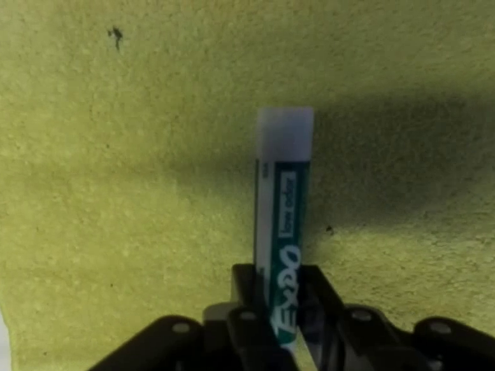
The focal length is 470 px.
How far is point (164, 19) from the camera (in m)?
0.171
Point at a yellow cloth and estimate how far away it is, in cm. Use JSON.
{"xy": [447, 84], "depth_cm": 16.3}
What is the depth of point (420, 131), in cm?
17.0
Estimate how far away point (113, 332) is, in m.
0.223
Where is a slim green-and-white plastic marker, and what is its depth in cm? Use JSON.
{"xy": [285, 123], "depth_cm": 14.8}
